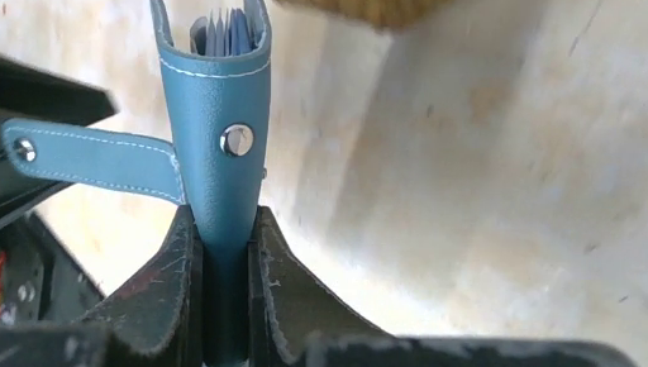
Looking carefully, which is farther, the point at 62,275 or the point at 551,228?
the point at 62,275

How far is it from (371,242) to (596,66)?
0.094m

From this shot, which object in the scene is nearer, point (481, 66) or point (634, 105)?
point (634, 105)

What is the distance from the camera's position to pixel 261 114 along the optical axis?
10.3cm

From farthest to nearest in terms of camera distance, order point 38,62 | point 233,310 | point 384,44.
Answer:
point 38,62
point 384,44
point 233,310

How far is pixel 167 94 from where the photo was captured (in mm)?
101

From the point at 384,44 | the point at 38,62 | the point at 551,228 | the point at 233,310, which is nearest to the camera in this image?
the point at 233,310

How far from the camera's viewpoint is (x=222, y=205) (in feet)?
0.355

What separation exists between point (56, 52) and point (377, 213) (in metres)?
0.258

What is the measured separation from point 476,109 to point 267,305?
0.379 ft

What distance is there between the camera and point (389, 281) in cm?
20.7

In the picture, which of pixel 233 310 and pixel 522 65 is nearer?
pixel 233 310

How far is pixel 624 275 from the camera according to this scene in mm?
160

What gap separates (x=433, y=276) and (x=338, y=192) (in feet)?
0.152

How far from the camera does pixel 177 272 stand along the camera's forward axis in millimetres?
95

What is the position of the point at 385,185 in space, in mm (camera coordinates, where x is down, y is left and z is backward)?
(0, -21, -201)

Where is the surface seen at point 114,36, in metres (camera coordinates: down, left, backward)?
(-0.084, 0.119, -0.294)

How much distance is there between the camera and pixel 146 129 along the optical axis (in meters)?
0.289

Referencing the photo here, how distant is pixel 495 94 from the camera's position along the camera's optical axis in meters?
0.172

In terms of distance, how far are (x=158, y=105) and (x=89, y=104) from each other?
0.179 feet

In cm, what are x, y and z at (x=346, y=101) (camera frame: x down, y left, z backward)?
(-3.1, -0.8, -20.6)

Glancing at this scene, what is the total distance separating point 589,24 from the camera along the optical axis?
154mm

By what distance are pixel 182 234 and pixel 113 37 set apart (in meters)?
0.223
